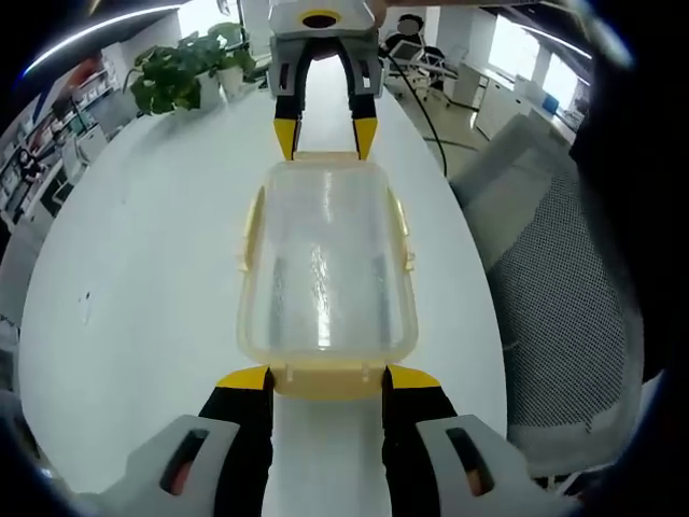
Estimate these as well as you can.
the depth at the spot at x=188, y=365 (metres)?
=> Around 0.177 m.
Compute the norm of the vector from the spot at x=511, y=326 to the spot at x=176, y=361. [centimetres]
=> Estimated: 39.0 cm.
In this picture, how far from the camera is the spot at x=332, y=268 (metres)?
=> Close to 0.197 m.
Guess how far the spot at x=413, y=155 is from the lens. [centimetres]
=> Roughly 35.3 cm.
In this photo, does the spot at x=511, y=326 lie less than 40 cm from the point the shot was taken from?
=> yes
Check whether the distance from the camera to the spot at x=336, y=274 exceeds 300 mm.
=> no
